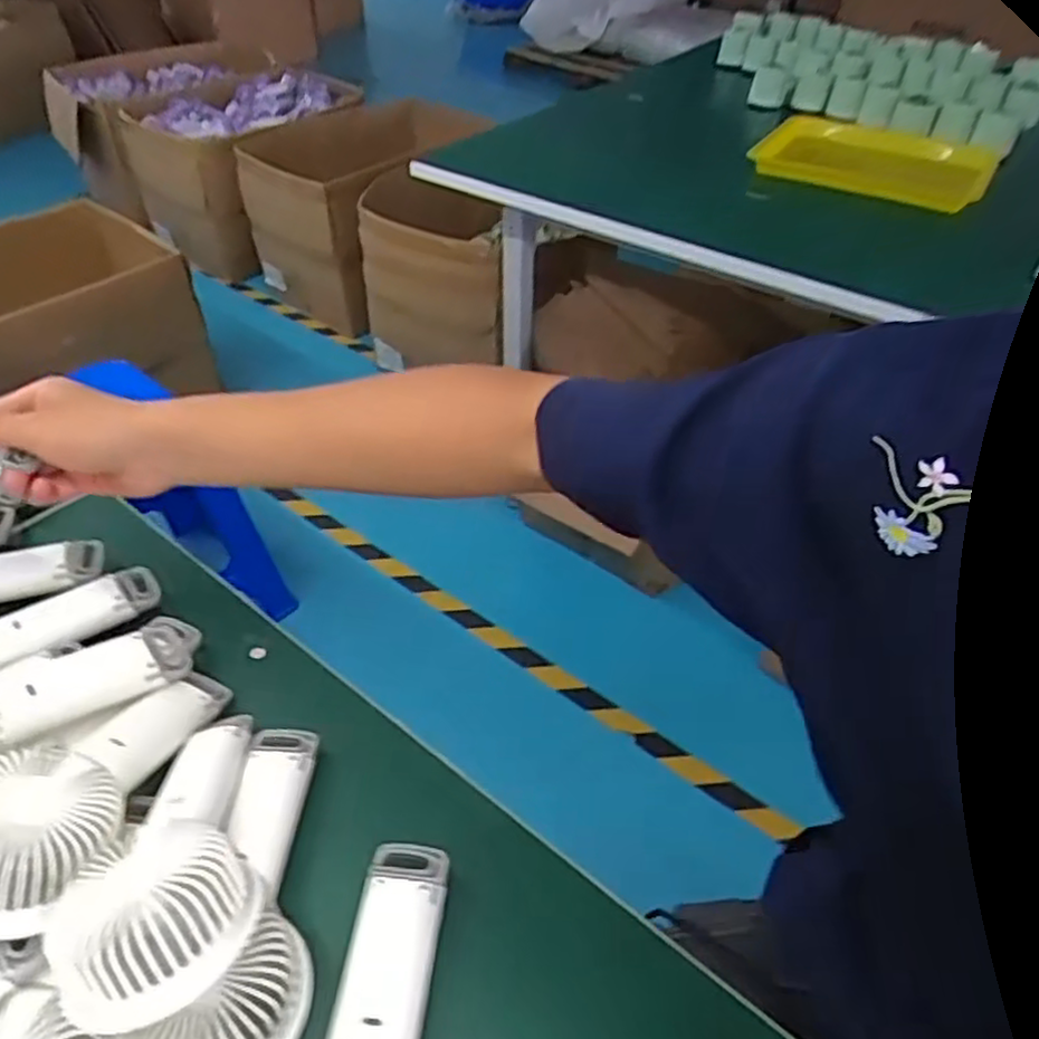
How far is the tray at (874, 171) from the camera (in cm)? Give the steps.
Edges: (755, 145), (989, 187)
Real span ≈ 38.3 cm
Span in pixels = √((989 - 755)² + (187 - 145)²) = 238 px
Focal length ≈ 760 px
Depth = focal length × real span / span in pixels = 760 × 38.3 / 238 = 122.3 cm
